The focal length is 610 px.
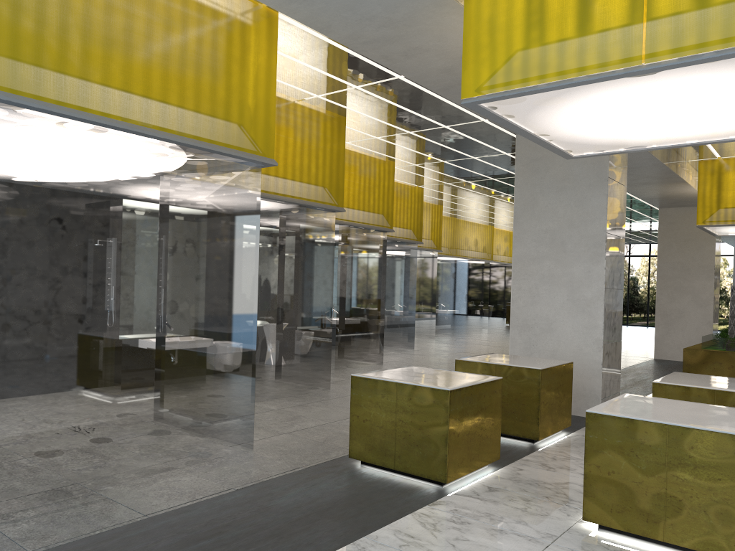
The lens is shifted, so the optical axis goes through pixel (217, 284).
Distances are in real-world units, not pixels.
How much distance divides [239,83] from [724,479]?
633cm

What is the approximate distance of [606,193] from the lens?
36.2ft

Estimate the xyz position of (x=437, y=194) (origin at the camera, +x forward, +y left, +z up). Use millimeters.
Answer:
(23619, -8450, 3501)

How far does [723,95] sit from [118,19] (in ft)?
19.3

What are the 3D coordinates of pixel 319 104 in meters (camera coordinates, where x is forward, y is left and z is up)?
(12.35, -2.04, 3.64)

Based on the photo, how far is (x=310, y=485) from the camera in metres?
6.91

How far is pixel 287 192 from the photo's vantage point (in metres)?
11.9

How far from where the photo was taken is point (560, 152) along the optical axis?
26.7 feet

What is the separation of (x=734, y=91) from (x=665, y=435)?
319 centimetres

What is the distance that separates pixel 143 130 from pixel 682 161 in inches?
636

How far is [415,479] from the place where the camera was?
7200mm

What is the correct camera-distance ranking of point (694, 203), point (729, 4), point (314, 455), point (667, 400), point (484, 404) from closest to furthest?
point (729, 4) → point (667, 400) → point (484, 404) → point (314, 455) → point (694, 203)

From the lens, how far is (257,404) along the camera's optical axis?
11404 millimetres

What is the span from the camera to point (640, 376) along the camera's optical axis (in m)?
17.0

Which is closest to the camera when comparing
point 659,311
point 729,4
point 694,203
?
point 729,4

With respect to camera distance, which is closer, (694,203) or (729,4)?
(729,4)

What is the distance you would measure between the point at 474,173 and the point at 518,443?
1227cm

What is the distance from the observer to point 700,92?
562 cm

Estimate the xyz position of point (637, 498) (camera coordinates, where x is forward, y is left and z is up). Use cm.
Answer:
(554, -378, -194)

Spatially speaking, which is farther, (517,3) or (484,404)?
(484,404)

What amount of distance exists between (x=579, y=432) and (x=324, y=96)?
7.37m

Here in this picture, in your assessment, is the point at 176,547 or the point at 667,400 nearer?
the point at 176,547

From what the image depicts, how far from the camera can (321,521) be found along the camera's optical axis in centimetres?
586
